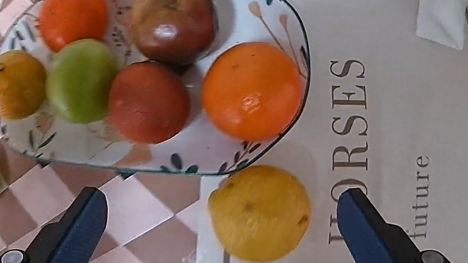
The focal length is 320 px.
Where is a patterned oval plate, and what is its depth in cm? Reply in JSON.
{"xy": [253, 11], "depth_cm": 24.6}
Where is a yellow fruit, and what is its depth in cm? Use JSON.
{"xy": [259, 211], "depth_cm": 16.8}
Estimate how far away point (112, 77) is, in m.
0.22
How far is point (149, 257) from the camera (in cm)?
22.3
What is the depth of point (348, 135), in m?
0.23
